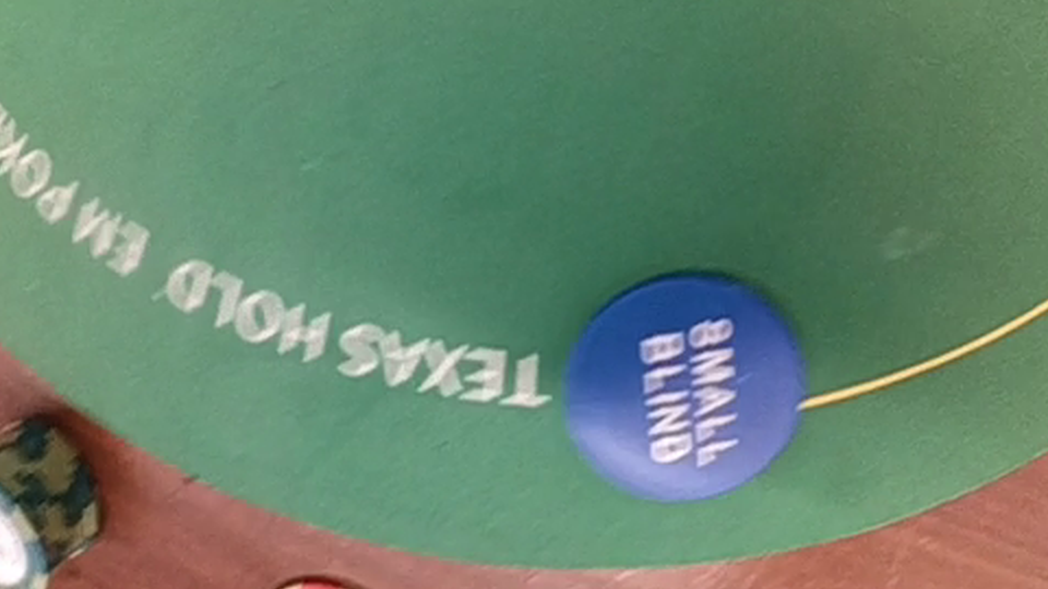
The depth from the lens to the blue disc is 0.145 m.
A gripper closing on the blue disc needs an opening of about 0.048 m.
